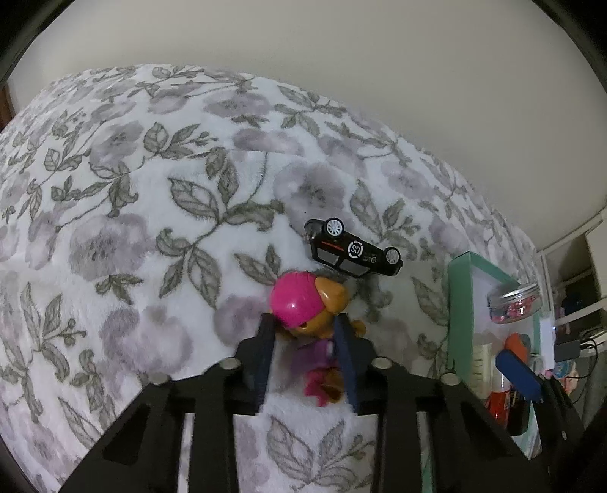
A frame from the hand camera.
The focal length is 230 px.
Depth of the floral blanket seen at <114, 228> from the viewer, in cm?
I'd estimate 12.9 centimeters.

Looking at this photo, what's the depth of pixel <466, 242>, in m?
I'd say 0.233 meters.

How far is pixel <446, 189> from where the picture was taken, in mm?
I'd estimate 265 millimeters.

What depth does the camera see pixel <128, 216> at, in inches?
It's about 5.3 inches away.

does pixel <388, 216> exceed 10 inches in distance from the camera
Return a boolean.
False

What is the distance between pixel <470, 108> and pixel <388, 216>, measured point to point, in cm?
About 25.3 centimeters apart.

